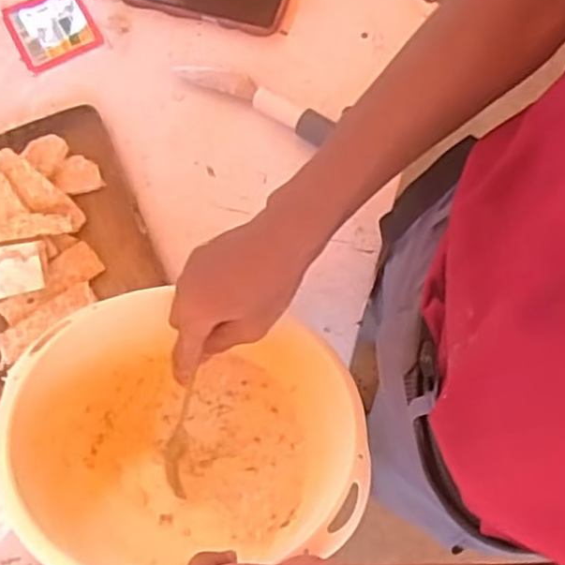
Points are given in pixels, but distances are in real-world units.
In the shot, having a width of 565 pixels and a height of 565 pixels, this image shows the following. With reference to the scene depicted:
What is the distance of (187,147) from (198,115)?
0.114 ft

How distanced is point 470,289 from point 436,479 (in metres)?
0.12

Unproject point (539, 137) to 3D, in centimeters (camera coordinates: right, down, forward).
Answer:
(14.1, -8.0, 37.8)

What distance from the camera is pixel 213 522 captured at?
56.7 centimetres

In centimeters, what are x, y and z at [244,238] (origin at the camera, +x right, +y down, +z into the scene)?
(-2.4, -3.1, 49.7)

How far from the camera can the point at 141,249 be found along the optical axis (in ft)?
2.21

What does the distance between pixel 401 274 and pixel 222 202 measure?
0.22 meters

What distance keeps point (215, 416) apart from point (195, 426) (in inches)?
0.70

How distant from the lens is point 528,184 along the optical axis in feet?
1.21

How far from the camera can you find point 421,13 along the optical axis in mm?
734

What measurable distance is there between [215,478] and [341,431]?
0.11 meters

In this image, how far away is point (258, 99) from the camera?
27.42 inches

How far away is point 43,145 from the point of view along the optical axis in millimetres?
677

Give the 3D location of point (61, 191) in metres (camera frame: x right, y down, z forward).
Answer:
(-0.192, -0.081, 0.660)

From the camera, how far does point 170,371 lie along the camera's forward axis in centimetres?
61.0

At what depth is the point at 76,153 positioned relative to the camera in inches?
26.94

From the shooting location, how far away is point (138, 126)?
715 millimetres
